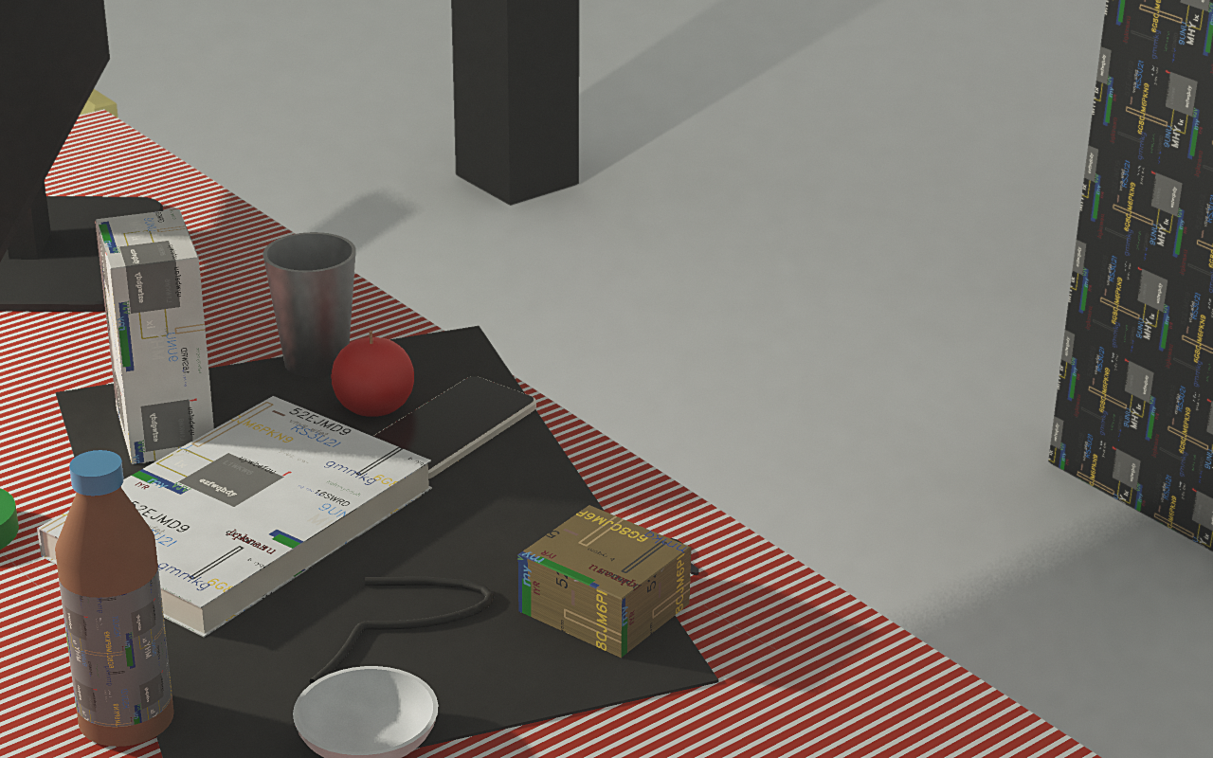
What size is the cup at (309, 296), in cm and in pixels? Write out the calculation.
Real size ≈ 11.6 cm
Endpoints: (309, 232), (309, 376)
Apparent size = 376 − 232 = 144 px
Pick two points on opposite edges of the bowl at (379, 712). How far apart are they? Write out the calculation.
Real size ≈ 8.8 cm
Endpoints: (293, 712), (437, 712)
Apparent size = 437 − 293 = 144 px
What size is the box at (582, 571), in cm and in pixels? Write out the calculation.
Real size ≈ 11.1 cm
Endpoints: (526, 548), (678, 612)
Apparent size = √((678 − 526)² + (612 − 548)²) = 165 px
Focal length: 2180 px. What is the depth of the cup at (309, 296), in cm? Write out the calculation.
Distance from the camera = focal length × real size / apparent size = 2180 × 11.6 / 144 = 175.6 cm
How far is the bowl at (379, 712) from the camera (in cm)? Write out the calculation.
Distance from the camera = focal length × real size / apparent size = 2180 × 8.8 / 144 = 133.2 cm
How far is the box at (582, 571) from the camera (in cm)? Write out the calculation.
Distance from the camera = focal length × real size / apparent size = 2180 × 11.1 / 165 = 146.7 cm
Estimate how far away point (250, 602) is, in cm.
147.1
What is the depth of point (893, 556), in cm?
315.2
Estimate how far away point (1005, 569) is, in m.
3.125
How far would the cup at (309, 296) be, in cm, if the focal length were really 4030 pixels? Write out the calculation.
Distance from the camera = focal length × real size / apparent size = 4030 × 11.6 / 144 = 324.6 cm
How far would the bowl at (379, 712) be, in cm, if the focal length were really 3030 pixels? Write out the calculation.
Distance from the camera = focal length × real size / apparent size = 3030 × 8.8 / 144 = 185.2 cm
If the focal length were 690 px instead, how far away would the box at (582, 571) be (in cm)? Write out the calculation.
Distance from the camera = focal length × real size / apparent size = 690 × 11.1 / 165 = 46.4 cm
